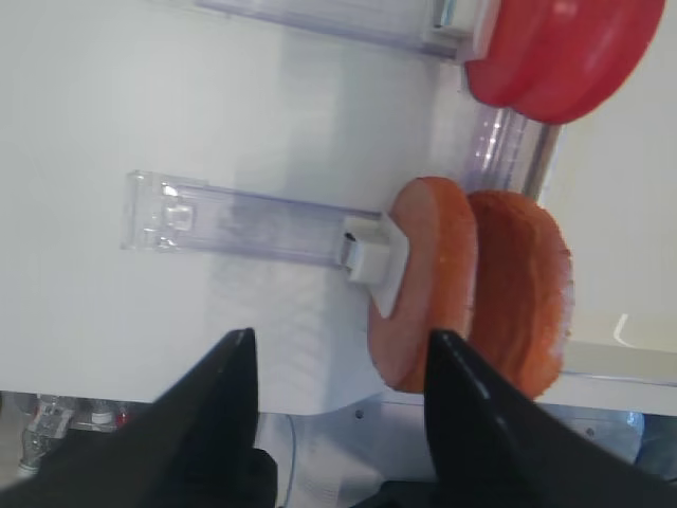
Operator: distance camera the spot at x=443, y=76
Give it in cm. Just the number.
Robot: 26.3
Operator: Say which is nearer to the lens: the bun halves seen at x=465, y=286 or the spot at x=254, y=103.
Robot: bun halves seen at x=465, y=286
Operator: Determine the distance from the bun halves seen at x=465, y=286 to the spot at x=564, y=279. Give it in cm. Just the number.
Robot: 4.0
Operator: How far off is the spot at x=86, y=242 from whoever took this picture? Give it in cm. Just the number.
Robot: 26.2
